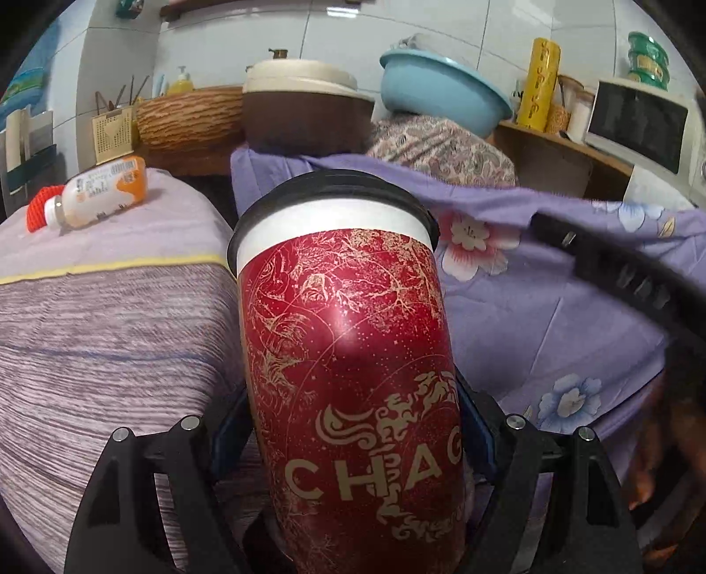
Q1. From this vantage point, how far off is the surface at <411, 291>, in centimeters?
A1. 8.1 centimeters

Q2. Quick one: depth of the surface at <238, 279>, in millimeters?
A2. 98 millimeters

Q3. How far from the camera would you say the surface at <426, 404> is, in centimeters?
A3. 7.0 centimeters

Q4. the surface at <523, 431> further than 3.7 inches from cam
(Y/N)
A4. N

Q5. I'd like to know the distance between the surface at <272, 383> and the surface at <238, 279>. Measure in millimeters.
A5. 46 millimeters

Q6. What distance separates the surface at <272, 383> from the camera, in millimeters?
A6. 74 millimeters

